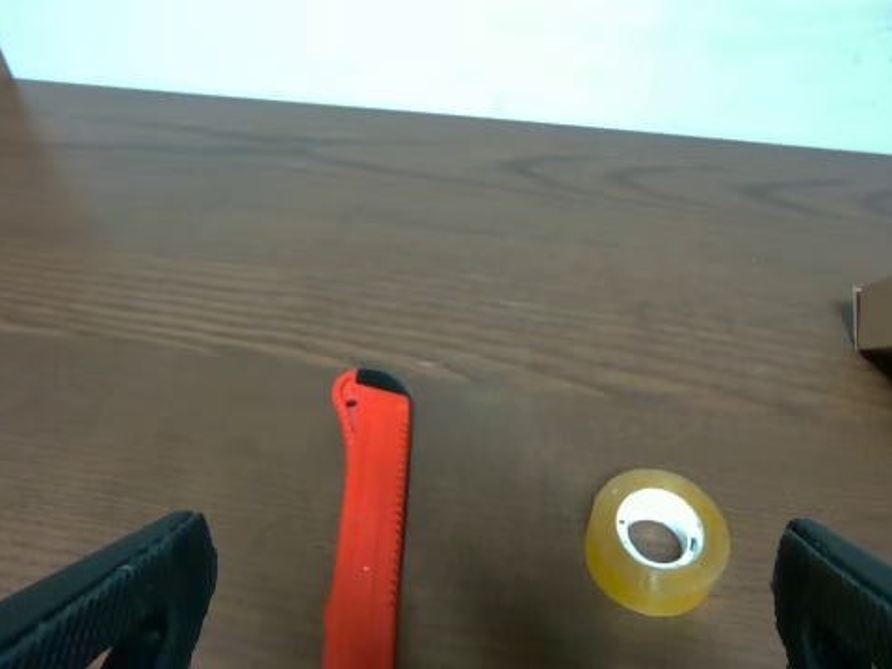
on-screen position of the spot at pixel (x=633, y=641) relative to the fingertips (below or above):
Below
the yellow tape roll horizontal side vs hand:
Right
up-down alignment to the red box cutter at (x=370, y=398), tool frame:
Down by 7.9 cm
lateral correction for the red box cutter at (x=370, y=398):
Left
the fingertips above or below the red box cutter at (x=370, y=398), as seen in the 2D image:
Below
